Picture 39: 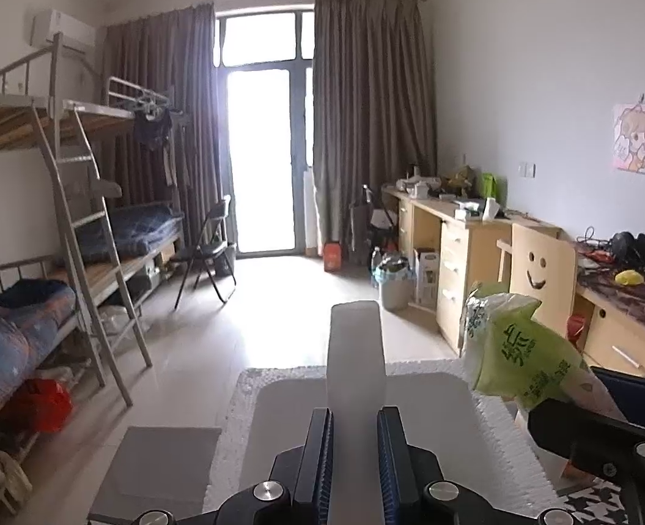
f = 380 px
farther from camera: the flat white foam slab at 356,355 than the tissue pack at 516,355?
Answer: yep
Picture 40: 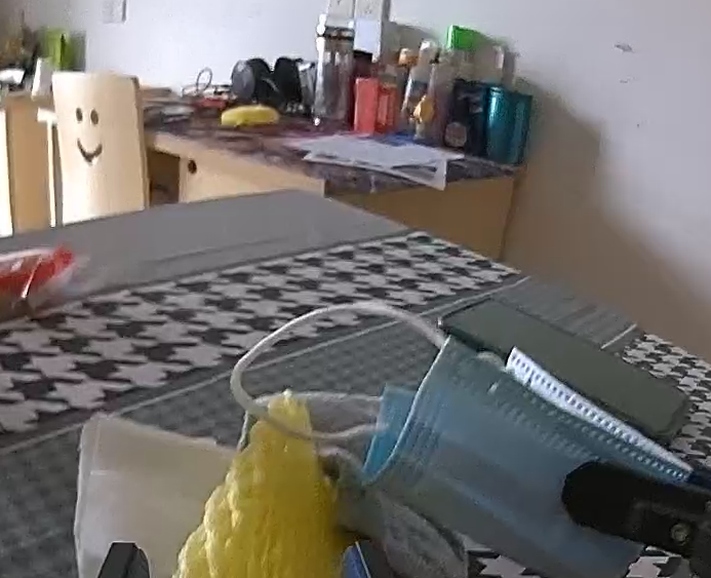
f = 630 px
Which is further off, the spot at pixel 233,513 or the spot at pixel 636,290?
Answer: the spot at pixel 636,290
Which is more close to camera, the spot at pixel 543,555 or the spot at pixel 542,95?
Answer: the spot at pixel 543,555
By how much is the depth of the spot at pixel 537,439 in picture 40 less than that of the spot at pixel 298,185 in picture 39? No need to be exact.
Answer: 12 feet
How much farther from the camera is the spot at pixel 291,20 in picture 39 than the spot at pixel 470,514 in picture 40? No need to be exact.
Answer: 10 feet
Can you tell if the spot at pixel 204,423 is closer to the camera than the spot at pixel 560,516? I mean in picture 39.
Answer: nope
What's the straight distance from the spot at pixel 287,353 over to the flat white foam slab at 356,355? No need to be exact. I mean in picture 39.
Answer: 7 feet
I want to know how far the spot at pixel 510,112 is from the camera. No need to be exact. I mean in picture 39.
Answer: 7 feet
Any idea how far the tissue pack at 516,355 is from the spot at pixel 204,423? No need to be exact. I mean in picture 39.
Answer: 5 feet
